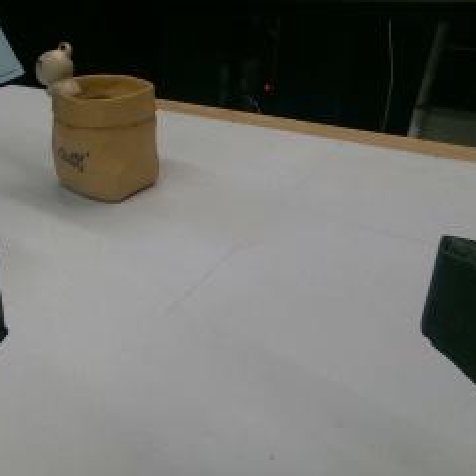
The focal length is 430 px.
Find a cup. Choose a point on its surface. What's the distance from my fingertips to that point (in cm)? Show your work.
Where the fingertips would meet: pixel (210, 262), depth ≈ 11.2 cm
Cup: pixel (106, 139), depth ≈ 29.5 cm
Forward = object depth - fingertip depth = 29.5 - 11.2 = 18.3 cm
Right of the fingertips ≈ -5.6 cm
Down from the fingertips ≈ -7.3 cm
Straight-line distance = sqrt(forward^2 + right^2 + down^2) = sqrt(18.3^2 + (-5.6)^2 + (-7.3)^2) = 20.5 cm
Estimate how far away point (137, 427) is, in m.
0.163
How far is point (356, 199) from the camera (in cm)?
30.9
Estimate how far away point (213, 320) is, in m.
0.211
